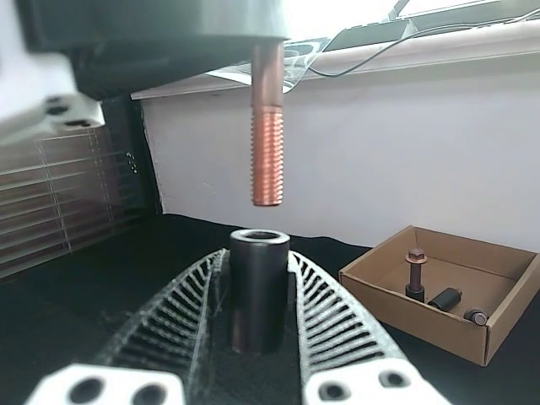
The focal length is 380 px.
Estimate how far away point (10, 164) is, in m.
0.691
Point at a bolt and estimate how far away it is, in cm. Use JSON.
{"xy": [267, 126], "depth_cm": 12.3}
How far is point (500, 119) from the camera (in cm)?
48.7
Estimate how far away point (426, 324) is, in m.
0.372
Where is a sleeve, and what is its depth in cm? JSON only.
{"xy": [260, 295], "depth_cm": 12.6}
